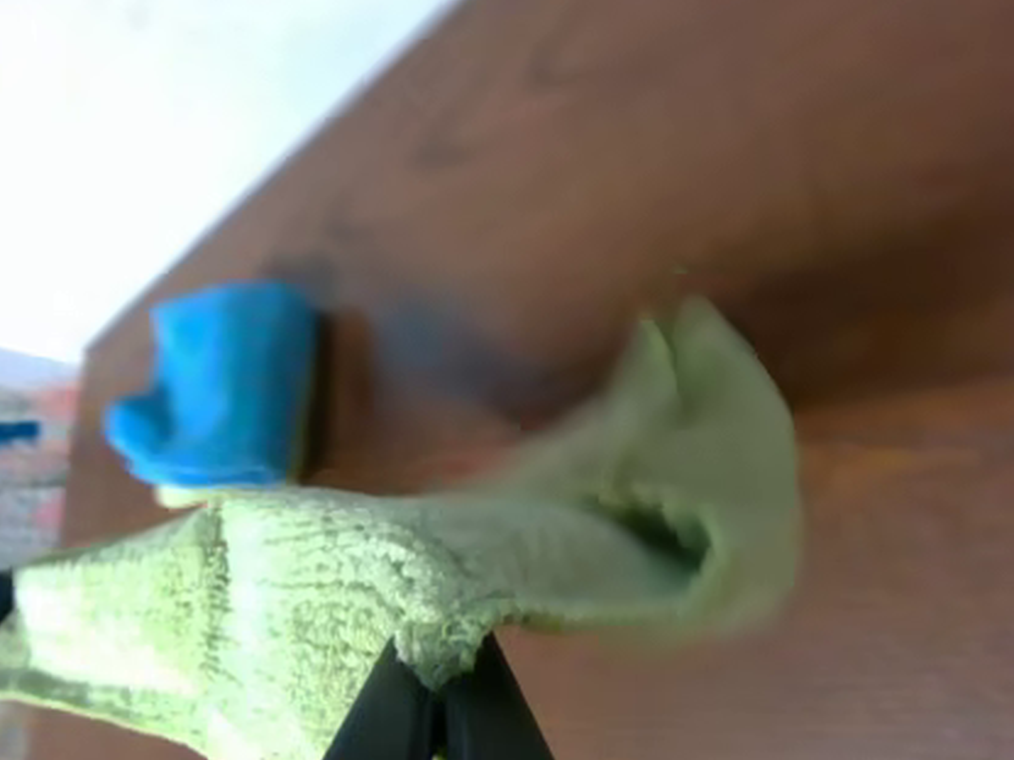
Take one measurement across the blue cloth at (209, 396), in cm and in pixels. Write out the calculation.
Real size ≈ 13.3 cm
Edges: (202, 484), (218, 287)
Apparent size = √((218 - 202)² + (484 - 287)²) = 198 px
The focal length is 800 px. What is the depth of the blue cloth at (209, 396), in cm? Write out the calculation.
Distance = focal length × real size / apparent size = 800 × 13.3 / 198 = 53.7 cm
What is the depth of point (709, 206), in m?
0.32
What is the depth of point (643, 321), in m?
0.34
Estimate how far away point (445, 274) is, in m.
0.46
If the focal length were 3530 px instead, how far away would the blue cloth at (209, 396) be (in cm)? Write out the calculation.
Distance = focal length × real size / apparent size = 3530 × 13.3 / 198 = 237.1 cm
